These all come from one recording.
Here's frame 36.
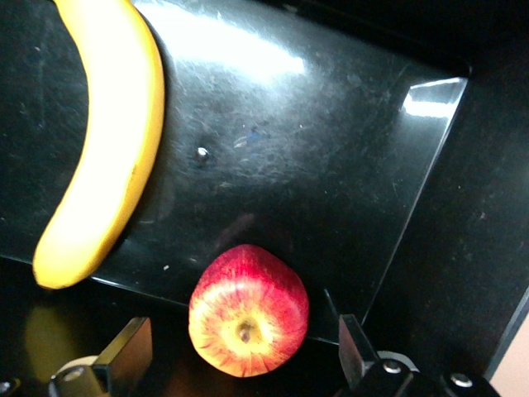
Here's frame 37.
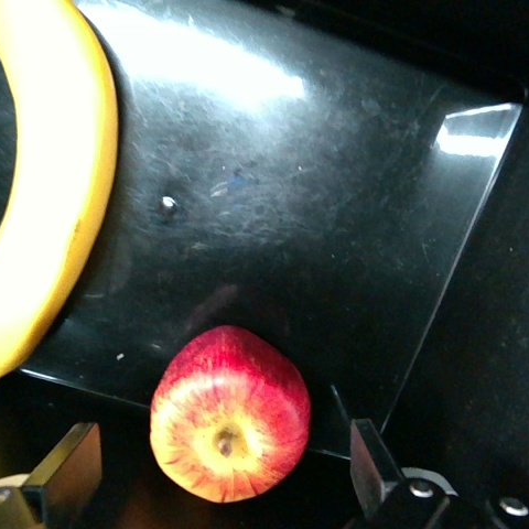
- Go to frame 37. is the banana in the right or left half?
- Left
